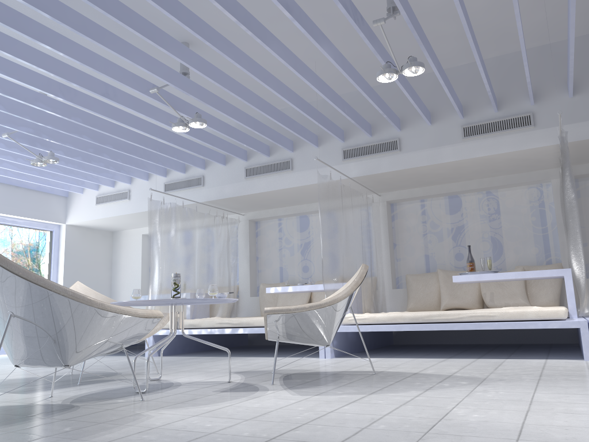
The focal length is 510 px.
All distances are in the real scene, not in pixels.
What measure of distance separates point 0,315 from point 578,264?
13.1 feet

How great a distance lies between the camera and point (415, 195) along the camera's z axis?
264 inches

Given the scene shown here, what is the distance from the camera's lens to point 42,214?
26.2 feet

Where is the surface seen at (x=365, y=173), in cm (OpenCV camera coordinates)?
(84, -56, 601)

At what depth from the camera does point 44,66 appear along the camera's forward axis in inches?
164

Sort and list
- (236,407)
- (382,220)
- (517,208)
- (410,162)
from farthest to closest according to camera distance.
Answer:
(382,220), (517,208), (410,162), (236,407)

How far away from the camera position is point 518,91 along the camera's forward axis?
5334 mm

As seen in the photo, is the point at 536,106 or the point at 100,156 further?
the point at 100,156

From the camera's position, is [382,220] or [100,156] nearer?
[100,156]

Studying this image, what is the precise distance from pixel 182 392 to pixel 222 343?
13.5 ft

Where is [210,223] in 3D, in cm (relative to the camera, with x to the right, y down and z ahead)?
(-118, 4, 715)

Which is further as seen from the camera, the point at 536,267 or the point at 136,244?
the point at 136,244

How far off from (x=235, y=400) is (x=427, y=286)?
4222 millimetres

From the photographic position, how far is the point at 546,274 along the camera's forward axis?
4.77 m

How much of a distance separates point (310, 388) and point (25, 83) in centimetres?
355

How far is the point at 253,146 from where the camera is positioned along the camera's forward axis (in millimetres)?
6323

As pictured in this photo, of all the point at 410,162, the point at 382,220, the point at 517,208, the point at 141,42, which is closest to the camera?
the point at 141,42

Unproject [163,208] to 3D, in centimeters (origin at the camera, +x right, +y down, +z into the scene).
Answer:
(-164, -15, 635)

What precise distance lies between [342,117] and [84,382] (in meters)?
4.13

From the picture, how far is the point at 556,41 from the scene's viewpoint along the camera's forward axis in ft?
17.1

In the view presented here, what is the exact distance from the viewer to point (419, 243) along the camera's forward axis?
680 centimetres

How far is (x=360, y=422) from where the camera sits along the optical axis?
1.97 metres

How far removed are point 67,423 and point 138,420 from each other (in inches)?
11.8
